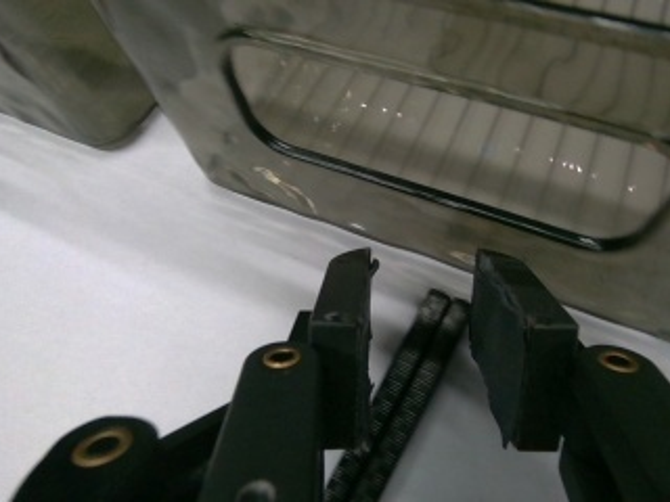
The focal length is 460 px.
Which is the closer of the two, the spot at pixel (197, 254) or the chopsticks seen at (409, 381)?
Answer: the chopsticks seen at (409, 381)
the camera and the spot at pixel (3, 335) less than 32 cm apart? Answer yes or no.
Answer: yes
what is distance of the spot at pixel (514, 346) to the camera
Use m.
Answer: 0.069 m
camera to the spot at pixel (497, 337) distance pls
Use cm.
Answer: 7.7 cm
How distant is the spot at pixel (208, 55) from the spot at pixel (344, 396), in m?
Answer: 0.070 m
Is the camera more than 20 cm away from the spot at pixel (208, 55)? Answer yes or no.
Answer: no
